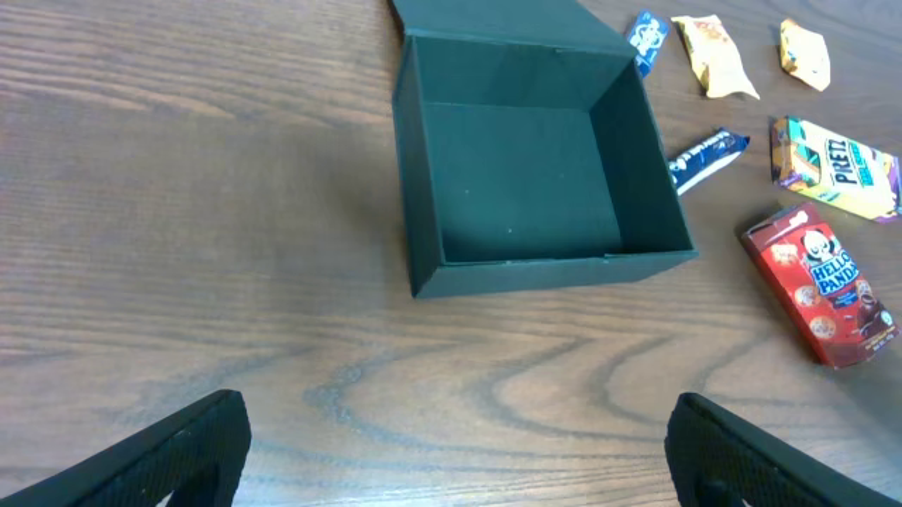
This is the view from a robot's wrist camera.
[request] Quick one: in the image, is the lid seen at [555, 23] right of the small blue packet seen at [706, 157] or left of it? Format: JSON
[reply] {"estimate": "left"}
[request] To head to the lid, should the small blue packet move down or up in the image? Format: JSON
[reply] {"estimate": "up"}
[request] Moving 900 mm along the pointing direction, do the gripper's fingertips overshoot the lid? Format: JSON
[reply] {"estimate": true}
